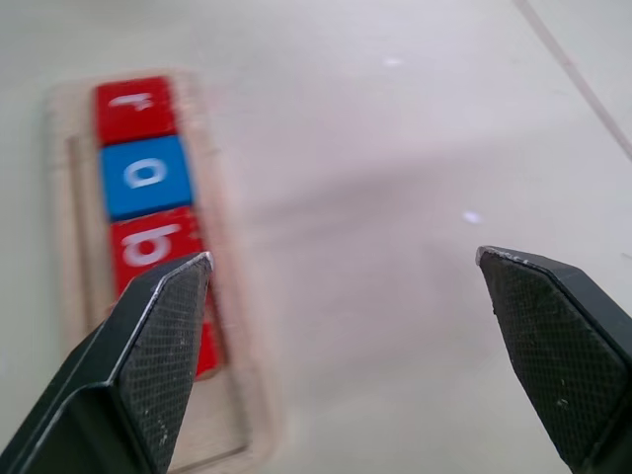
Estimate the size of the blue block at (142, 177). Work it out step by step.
Real size ≈ 3.1 cm
Opposite edges: (104, 185), (186, 169)
Size in pixels = sqrt((186 - 104)^2 + (185 - 169)^2) = 84 px
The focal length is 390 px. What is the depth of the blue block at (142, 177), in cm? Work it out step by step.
Depth = focal length * real size / size in pixels = 390 * 3.1 / 84 = 14.4 cm
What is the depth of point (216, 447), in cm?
12.1
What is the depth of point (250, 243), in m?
0.150
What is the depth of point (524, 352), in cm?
8.0
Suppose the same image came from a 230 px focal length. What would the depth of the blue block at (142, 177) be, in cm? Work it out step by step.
Depth = focal length * real size / size in pixels = 230 * 3.1 / 84 = 8.5 cm
